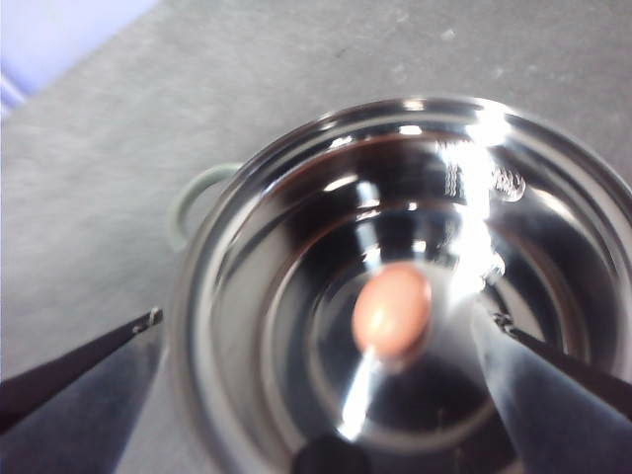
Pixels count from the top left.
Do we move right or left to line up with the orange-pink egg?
Right.

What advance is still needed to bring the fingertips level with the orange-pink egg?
About 10.8 cm.

